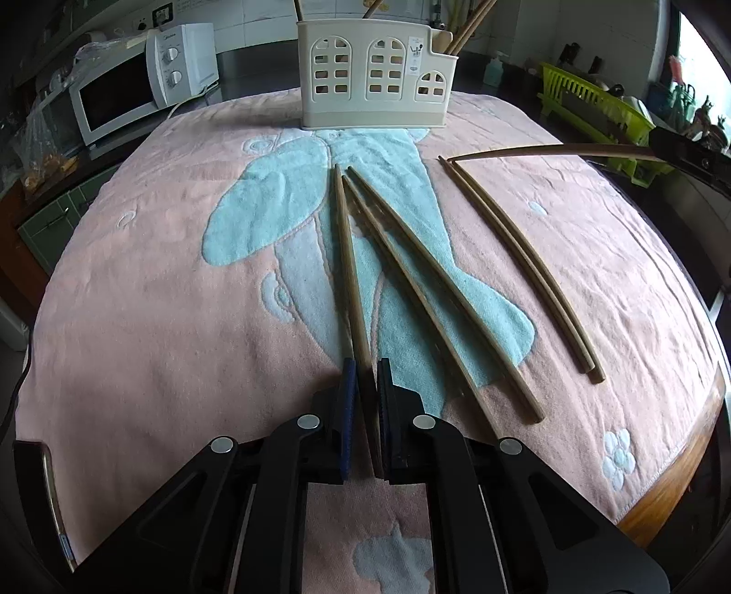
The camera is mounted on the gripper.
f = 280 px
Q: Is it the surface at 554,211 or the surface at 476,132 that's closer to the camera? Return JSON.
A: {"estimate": "surface at 554,211"}
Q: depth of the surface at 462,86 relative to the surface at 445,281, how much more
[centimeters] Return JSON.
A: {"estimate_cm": 49}
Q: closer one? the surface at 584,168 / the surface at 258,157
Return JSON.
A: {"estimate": "surface at 258,157"}
